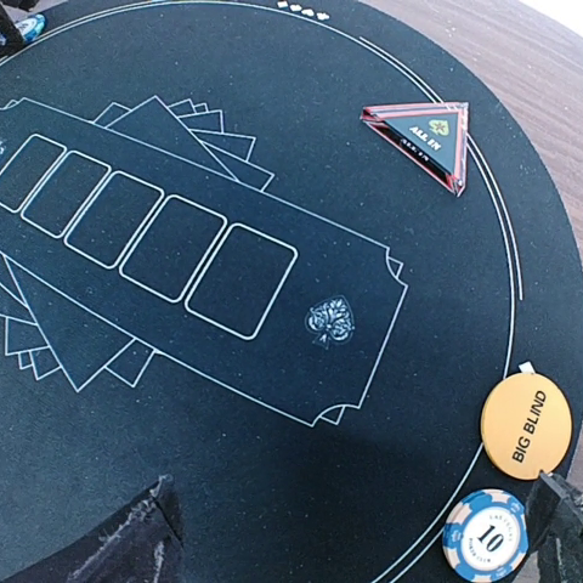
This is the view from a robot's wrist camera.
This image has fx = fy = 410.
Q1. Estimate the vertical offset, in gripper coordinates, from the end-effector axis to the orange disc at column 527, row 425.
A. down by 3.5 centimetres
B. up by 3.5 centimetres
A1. A

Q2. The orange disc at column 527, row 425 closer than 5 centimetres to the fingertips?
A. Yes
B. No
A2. B

